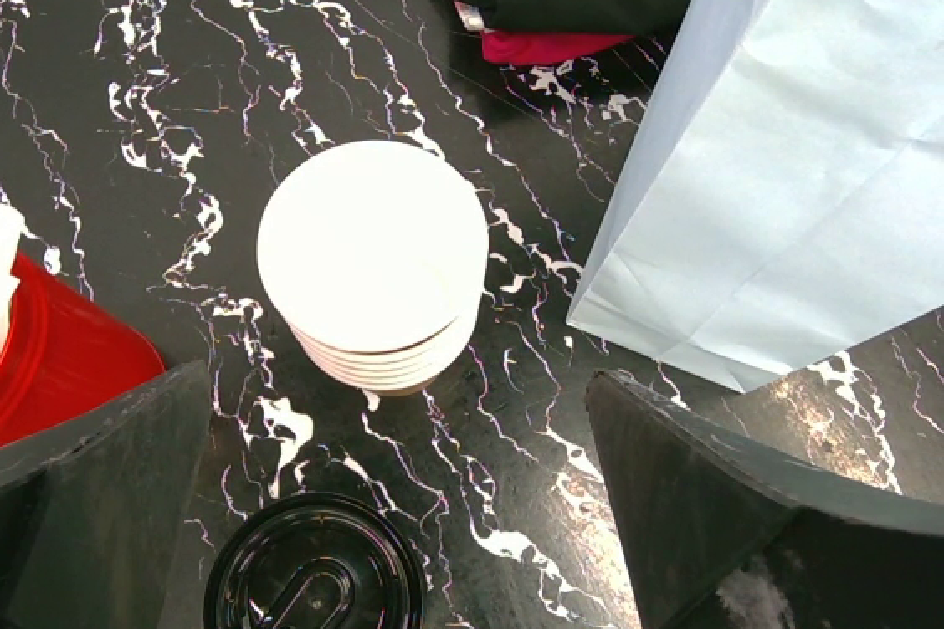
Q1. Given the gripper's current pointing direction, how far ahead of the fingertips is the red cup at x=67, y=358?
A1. 8.1 cm

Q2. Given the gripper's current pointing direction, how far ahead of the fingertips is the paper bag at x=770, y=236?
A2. 9.1 cm

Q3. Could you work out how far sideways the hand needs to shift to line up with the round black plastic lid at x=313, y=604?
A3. 4.0 cm to the left

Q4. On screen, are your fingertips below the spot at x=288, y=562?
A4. no

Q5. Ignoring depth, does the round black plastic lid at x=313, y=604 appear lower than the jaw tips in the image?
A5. yes

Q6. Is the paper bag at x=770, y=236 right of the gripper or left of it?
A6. right

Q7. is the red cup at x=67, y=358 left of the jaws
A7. yes

